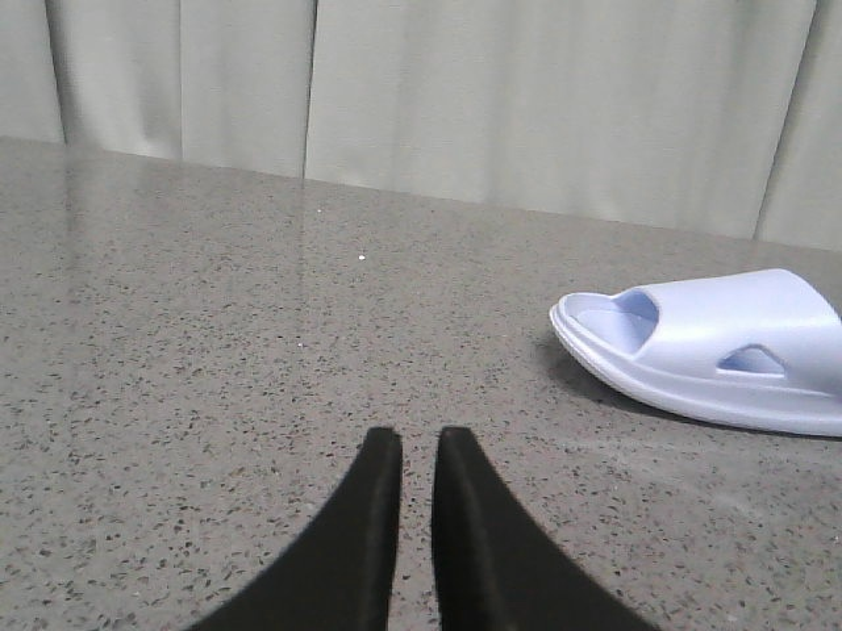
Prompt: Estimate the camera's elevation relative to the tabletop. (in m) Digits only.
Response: 0.164

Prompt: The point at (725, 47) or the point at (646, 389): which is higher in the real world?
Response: point at (725, 47)

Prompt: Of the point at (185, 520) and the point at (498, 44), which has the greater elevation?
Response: point at (498, 44)

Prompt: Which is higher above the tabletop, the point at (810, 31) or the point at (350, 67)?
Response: point at (810, 31)

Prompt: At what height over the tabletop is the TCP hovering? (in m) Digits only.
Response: 0.089

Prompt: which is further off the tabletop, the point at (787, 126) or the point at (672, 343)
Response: point at (787, 126)

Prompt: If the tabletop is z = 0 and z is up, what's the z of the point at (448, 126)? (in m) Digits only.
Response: 0.068

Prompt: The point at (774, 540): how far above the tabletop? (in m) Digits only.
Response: 0.000

